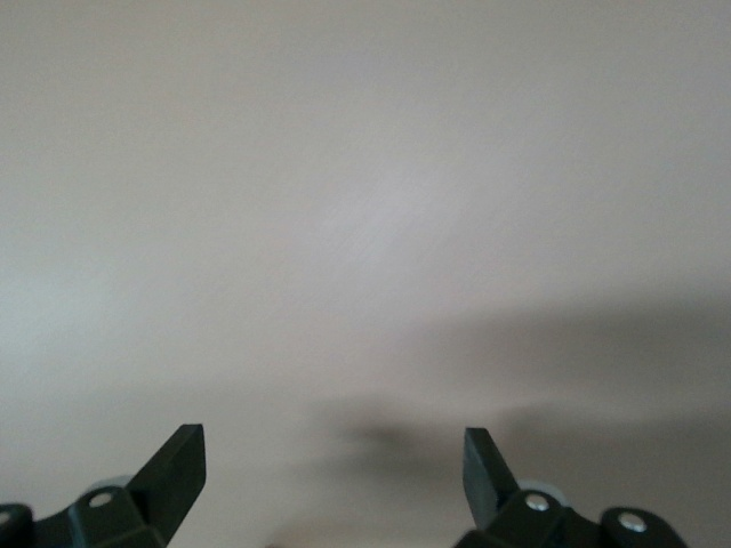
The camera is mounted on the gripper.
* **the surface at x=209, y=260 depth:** 0.23 metres
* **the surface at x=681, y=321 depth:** 0.16 metres
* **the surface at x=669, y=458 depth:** 0.17 metres
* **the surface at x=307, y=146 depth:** 0.21 metres
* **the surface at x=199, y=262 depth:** 0.23 metres
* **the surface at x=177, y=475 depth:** 0.13 metres
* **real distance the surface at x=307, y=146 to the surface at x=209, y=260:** 0.08 metres
